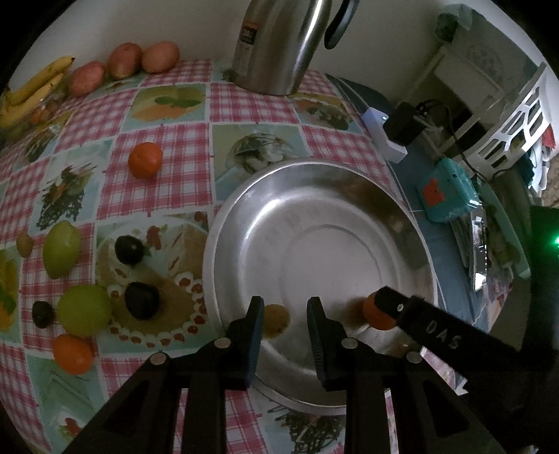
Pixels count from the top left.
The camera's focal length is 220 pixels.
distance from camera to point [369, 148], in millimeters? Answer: 295 millimeters
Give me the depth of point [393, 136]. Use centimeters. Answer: 27.3 centimeters
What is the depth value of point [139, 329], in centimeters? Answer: 13.2 centimeters
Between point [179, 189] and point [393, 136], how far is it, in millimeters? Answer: 311 millimeters
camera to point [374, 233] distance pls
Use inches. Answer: 9.0 inches
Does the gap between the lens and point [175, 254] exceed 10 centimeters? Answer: yes
